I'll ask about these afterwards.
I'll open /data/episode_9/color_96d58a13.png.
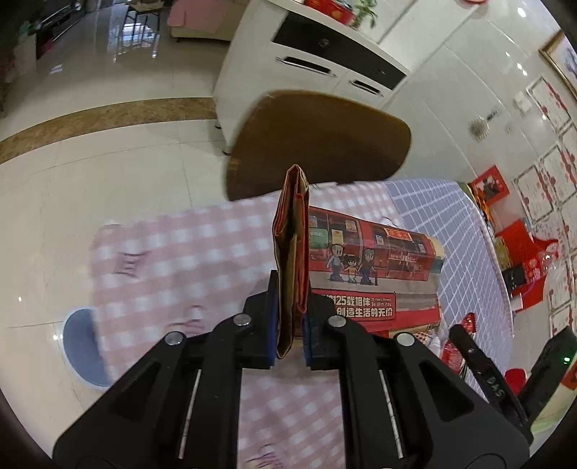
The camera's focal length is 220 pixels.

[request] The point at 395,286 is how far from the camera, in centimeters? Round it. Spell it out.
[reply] Fifteen centimetres
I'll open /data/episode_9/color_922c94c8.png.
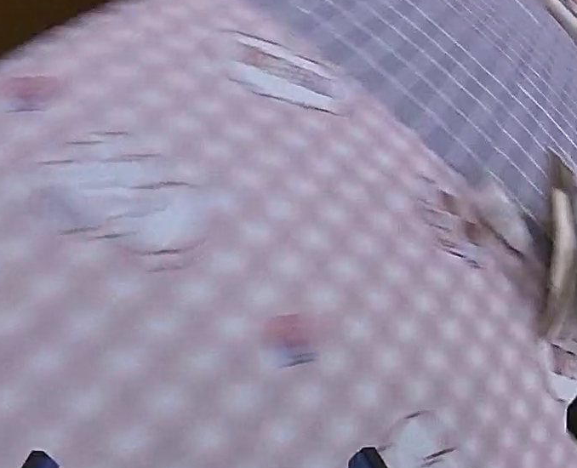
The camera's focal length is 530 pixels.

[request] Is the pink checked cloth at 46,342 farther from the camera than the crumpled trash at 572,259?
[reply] No
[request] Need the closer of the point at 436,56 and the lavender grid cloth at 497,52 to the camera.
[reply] The point at 436,56
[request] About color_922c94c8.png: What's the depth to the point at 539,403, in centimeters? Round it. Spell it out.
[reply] Thirty-two centimetres
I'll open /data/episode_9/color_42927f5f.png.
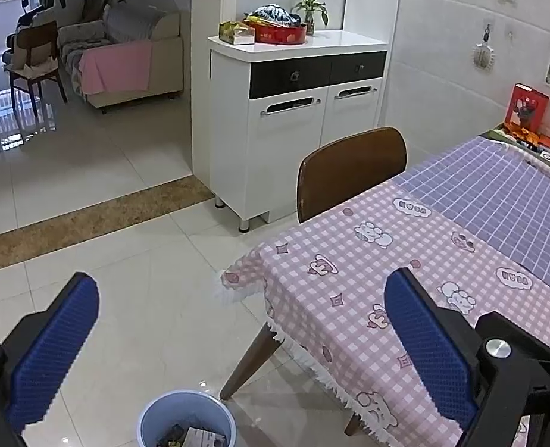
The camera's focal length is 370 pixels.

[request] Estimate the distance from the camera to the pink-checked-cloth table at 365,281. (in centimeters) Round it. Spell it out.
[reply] Sixty-four centimetres
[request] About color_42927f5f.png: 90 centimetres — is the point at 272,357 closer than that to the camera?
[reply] No
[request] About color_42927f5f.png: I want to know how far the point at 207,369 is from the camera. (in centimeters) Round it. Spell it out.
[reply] One hundred twenty centimetres
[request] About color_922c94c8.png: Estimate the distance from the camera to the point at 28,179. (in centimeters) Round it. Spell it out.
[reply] Twenty-three centimetres
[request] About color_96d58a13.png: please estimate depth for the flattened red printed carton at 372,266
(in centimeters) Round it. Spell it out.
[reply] Fourteen centimetres
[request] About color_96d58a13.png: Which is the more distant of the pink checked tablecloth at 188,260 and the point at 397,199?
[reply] The point at 397,199
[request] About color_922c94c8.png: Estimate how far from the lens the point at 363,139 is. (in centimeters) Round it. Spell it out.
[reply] Thirty-six centimetres
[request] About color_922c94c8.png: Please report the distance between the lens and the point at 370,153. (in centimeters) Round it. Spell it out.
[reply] Thirty-five centimetres
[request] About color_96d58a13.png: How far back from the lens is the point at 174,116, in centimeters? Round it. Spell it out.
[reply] One hundred thirteen centimetres
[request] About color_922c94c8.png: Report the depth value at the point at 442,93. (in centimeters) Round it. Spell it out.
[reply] Forty-four centimetres
